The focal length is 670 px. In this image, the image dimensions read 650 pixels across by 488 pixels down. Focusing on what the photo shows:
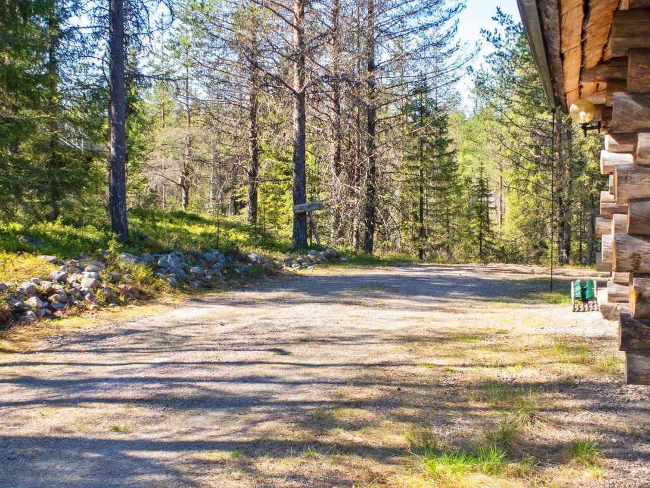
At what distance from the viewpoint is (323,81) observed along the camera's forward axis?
1710cm

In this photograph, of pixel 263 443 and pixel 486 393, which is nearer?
pixel 263 443

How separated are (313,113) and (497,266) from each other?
719cm

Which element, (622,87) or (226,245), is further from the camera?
(226,245)

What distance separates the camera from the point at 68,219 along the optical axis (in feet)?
42.4

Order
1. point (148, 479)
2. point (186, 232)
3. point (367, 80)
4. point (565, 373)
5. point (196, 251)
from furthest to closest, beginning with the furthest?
1. point (367, 80)
2. point (186, 232)
3. point (196, 251)
4. point (565, 373)
5. point (148, 479)

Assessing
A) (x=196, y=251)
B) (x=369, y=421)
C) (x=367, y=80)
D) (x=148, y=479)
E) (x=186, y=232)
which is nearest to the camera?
(x=148, y=479)

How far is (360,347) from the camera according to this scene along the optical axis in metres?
7.33

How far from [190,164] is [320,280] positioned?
17.5 metres

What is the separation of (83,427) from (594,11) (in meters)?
4.41

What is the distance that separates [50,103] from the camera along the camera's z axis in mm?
11884

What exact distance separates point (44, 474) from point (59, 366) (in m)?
2.57

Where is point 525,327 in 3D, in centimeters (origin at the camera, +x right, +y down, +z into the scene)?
(257, 107, 848)

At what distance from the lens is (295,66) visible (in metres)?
17.6

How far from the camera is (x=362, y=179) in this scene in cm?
1941

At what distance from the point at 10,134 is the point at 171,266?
3242mm

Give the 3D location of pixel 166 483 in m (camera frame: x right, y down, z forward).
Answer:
(-0.90, 1.37, 3.84)

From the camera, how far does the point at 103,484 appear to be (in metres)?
3.82

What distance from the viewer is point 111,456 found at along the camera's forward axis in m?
4.24

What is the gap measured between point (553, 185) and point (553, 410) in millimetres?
22322

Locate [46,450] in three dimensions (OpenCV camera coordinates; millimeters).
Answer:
(-1786, 1327, 4354)

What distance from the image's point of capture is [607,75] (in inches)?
218

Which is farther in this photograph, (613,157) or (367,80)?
(367,80)
